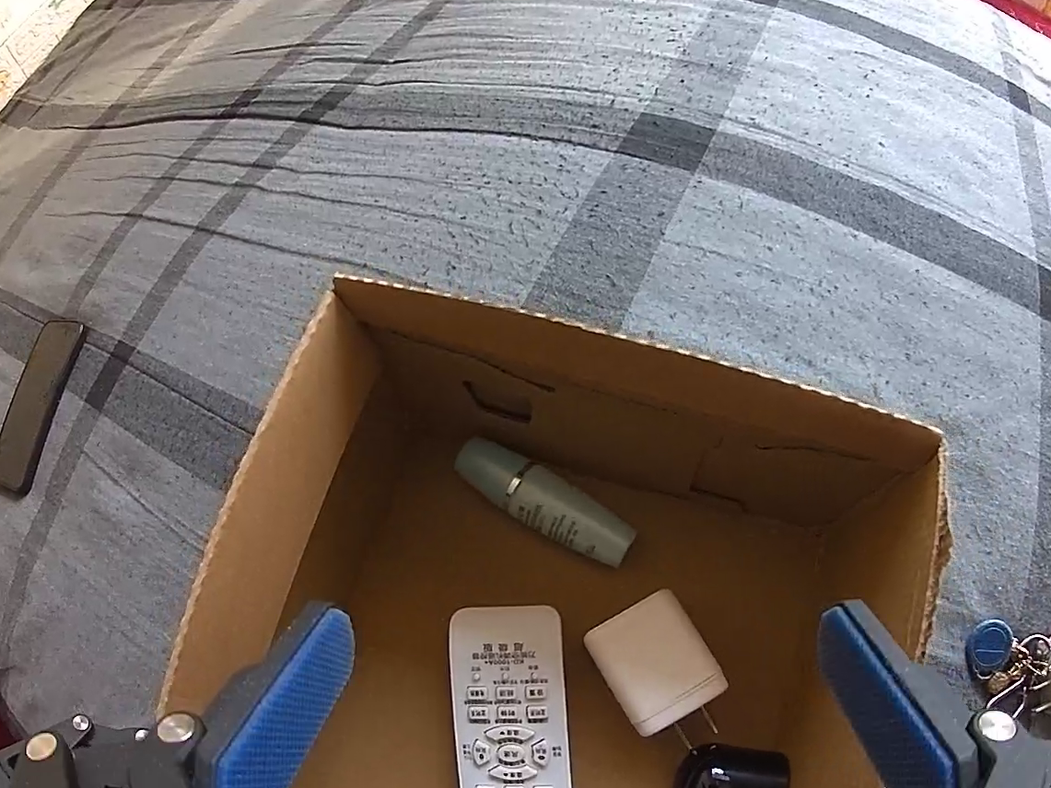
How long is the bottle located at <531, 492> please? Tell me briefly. It's about 87 millimetres long.
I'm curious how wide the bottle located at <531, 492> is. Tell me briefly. My estimate is 25 millimetres.
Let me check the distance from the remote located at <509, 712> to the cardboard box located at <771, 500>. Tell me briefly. Somewhere around 143 millimetres.
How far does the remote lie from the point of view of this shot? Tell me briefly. 210 millimetres from the camera.
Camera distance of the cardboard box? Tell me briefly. Somewhere near 240 millimetres.
